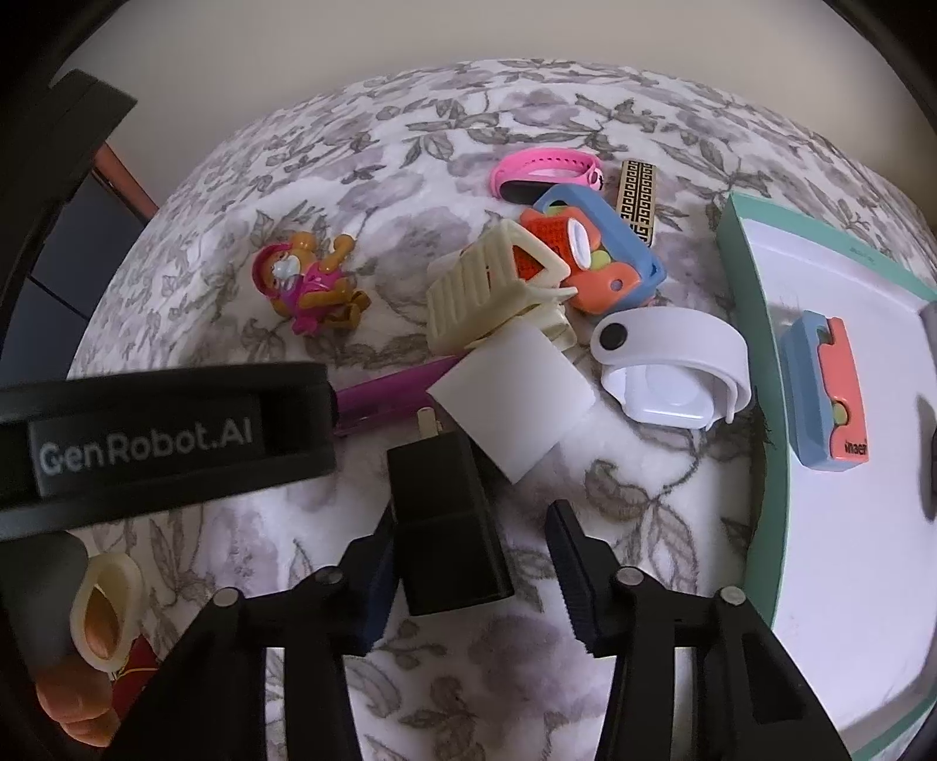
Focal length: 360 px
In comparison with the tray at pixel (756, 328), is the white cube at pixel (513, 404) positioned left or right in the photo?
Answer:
Left.
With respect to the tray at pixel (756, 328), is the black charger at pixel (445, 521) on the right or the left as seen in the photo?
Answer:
Left.
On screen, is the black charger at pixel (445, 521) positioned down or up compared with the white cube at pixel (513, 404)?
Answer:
Down.
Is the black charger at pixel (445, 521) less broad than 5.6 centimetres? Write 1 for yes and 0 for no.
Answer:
1
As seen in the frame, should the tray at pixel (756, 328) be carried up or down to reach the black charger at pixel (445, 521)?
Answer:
Down.
